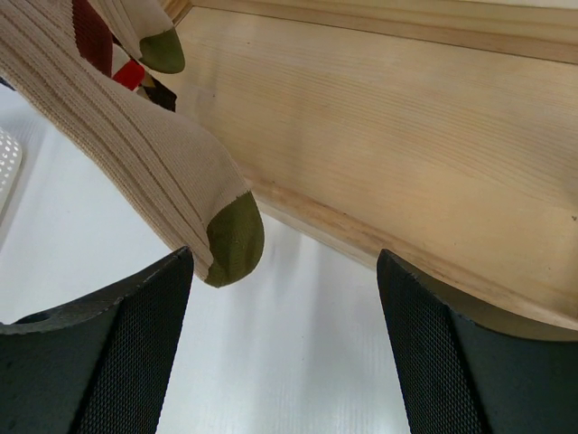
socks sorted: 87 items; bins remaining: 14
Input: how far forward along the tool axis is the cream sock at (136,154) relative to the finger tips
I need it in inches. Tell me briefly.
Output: Roughly 1.5 in ahead of the tips.
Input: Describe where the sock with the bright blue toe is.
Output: There is no sock with a blue toe; the sock at the upper left has an olive green toe.
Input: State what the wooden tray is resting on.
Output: The wooden tray is on a white surface.
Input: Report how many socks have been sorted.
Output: 87 items
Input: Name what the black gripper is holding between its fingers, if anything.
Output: Nothing, its fingers are open
